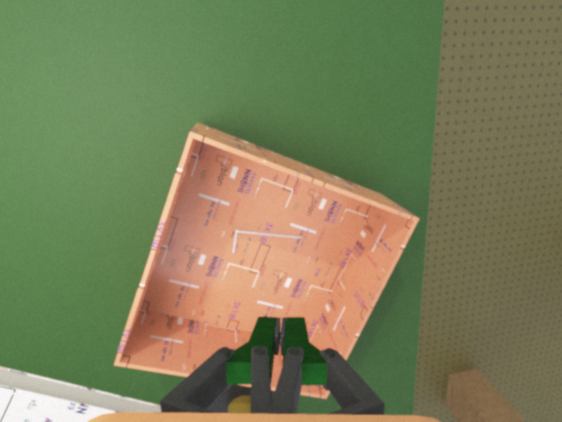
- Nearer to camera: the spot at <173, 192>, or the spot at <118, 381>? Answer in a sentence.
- Comparing how far the spot at <173, 192> and the spot at <118, 381> are from the camera, the nearer is the spot at <173, 192>.
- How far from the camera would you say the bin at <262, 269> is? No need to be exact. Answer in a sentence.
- The z-distance from the camera to the bin at <262, 269> is 38 centimetres.
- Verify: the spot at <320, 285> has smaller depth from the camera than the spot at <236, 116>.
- no
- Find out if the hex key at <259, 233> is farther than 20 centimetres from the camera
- yes
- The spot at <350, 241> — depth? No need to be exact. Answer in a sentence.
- The range from the camera to the spot at <350, 241> is 39 centimetres.
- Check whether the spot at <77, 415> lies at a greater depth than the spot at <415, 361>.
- no
